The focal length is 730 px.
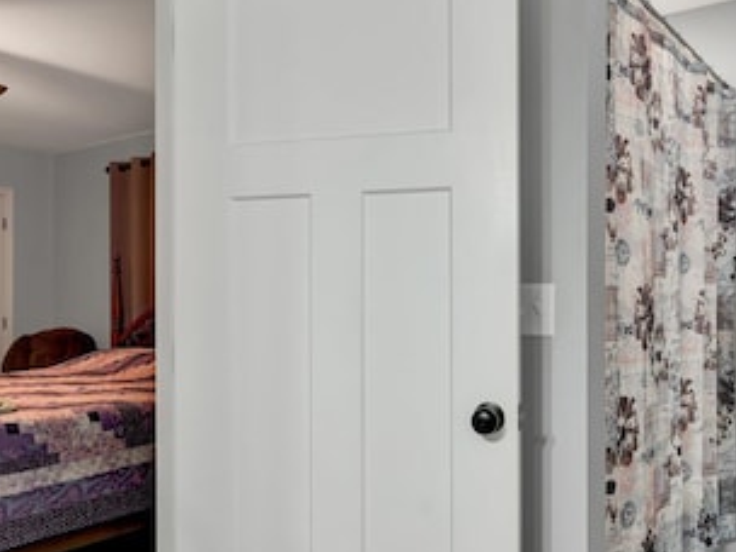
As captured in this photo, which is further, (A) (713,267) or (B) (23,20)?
(B) (23,20)

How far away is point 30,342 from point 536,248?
4888 mm

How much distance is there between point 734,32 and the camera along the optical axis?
2875 mm

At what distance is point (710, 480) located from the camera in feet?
8.42

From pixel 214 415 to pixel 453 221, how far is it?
706mm

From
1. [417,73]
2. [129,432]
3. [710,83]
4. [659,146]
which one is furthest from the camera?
[129,432]

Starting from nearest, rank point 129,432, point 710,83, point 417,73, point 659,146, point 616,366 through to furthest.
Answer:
point 417,73 < point 616,366 < point 659,146 < point 710,83 < point 129,432

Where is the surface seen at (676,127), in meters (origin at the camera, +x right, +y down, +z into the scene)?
(1.03, -0.49, 2.35)

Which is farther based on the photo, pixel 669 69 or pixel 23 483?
pixel 23 483

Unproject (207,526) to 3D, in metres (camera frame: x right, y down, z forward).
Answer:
(-0.36, 0.57, 1.71)

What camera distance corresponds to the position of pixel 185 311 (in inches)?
68.8

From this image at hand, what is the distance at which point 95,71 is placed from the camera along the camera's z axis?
406cm

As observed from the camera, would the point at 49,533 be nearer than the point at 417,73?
No

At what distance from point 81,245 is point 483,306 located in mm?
5030

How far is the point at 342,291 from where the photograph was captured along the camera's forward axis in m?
1.58

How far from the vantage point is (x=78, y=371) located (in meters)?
4.44

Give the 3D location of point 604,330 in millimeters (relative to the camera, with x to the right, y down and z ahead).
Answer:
(557, 128, 1663)

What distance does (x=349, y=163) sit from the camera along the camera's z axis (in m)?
1.58

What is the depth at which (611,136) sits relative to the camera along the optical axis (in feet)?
6.10

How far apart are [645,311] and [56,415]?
7.46 feet

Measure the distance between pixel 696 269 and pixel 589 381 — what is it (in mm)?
1185

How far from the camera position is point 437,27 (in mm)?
1522

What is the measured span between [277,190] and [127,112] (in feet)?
11.6
